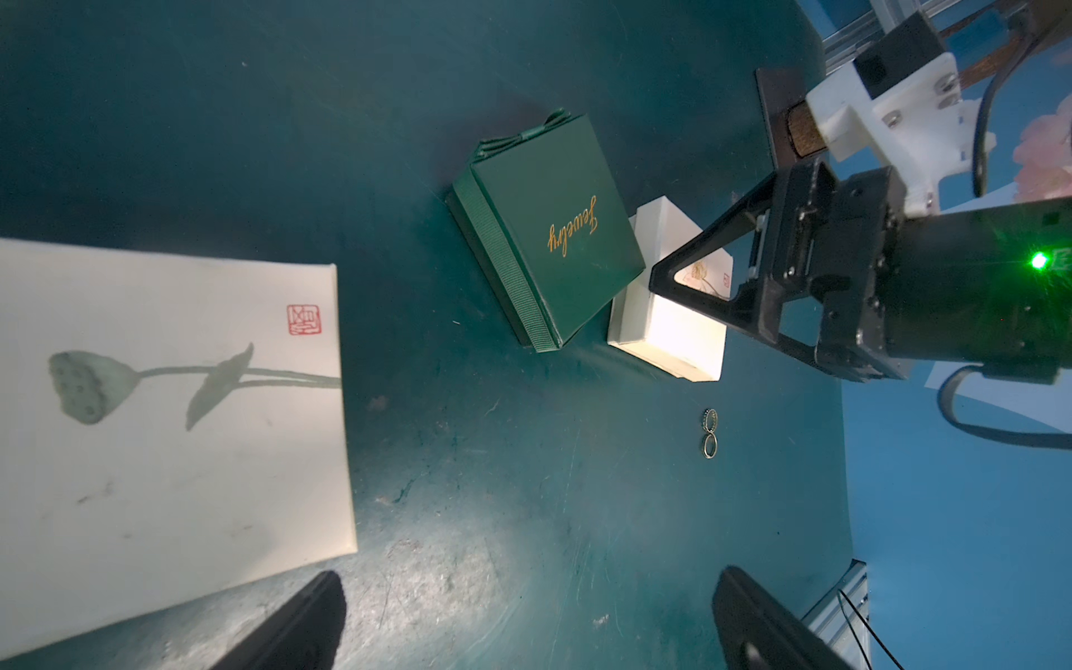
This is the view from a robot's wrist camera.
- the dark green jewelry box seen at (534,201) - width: 0.084 m
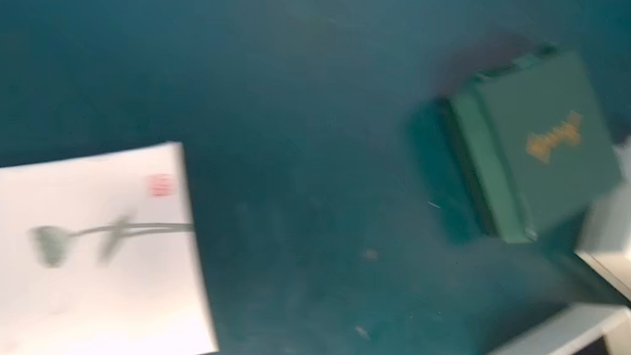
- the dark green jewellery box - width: 0.085 m
